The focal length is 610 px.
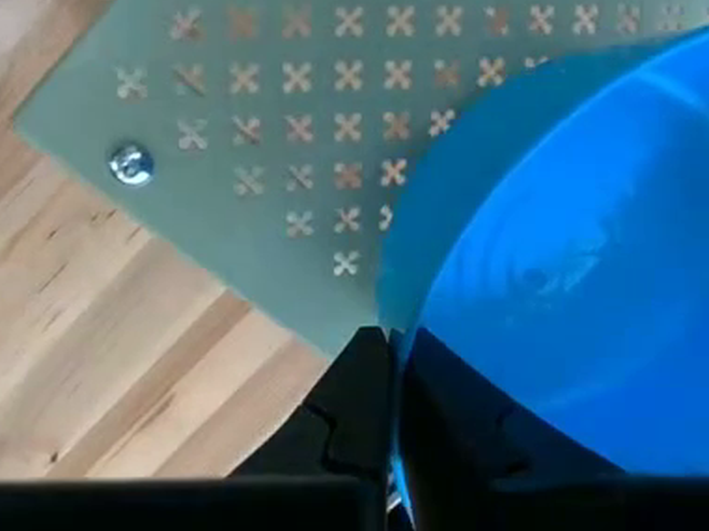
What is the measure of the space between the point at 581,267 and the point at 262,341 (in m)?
0.195

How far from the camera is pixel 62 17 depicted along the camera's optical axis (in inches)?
8.93

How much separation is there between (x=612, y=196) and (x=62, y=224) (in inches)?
8.78

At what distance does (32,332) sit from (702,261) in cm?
27.3

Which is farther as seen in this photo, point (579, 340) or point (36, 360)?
point (36, 360)

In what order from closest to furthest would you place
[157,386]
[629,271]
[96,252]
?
[629,271]
[96,252]
[157,386]

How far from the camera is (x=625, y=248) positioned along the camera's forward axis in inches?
6.11

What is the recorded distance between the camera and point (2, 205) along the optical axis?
0.251 metres

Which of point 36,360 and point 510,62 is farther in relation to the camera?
point 36,360

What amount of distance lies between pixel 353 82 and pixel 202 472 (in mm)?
277

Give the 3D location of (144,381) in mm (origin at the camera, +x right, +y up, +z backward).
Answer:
(-107, -59, -307)

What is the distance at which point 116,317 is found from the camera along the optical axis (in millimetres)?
288

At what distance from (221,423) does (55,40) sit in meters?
0.207

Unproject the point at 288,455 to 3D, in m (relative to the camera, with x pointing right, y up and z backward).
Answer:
(-0.007, -0.019, -0.062)

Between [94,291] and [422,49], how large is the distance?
0.690ft

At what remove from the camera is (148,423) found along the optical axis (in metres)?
0.318

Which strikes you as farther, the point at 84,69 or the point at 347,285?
the point at 347,285

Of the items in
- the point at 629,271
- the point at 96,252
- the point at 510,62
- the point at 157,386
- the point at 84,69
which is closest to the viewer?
the point at 84,69

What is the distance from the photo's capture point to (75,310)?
0.280 metres

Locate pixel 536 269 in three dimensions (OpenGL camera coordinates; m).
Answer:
(0.046, -0.001, -0.153)

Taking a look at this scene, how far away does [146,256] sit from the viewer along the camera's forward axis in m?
0.278

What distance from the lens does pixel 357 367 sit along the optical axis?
0.086m

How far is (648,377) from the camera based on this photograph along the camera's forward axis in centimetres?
16.1
